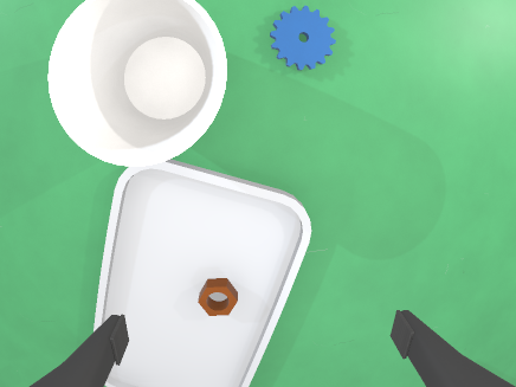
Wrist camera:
Q: Is the nut near [215, 304] within 3.7 centimetres of the gripper's line of approach? (Y/N)
A: N
Q: Is the cup near [137, 73] within 5.1 centimetres of the gripper's line of approach? (Y/N)
A: N
Q: Is the tray near [175, 258] within 5 centimetres of the gripper's line of approach? (Y/N)
A: N
